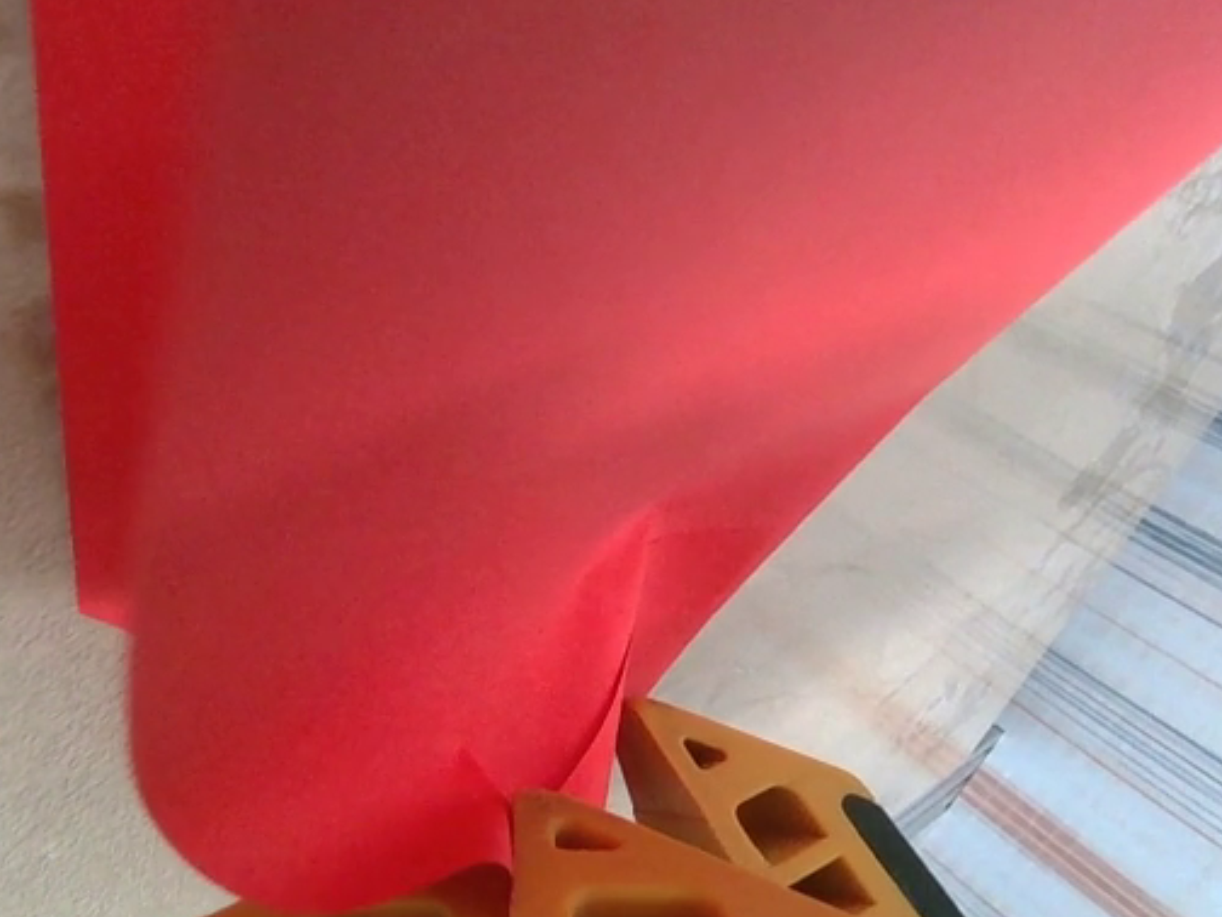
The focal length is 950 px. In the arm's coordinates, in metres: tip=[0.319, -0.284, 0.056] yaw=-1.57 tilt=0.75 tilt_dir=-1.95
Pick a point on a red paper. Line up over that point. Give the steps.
Red paper: pixel (510, 260)
Going straight down, the gripper lands at: (295, 610)
Offset right in the picture ≈ 0.026 m
Offset up in the picture ≈ 0.042 m
Picture right, in the arm's axes = (cos(yaw), sin(yaw)) = (cos(-1.57), sin(-1.57)) = (0.001, -1.000)
Picture up, in the arm's axes = (-sin(yaw), cos(yaw)) = (1.000, 0.001)
Move = offset right × picture right + offset up × picture up = 0.026 × (0.001, -1.000) + 0.042 × (1.000, 0.001) = (0.042, -0.026) m
New position = tip + move = (0.319, -0.284) + (0.042, -0.026) = (0.361, -0.310) m
Length of the move = √(0.042² + (-0.026)²) = 0.049 m
Lined up before moving (within 0.02 m)? 0.049 ≥ 0.02, so no
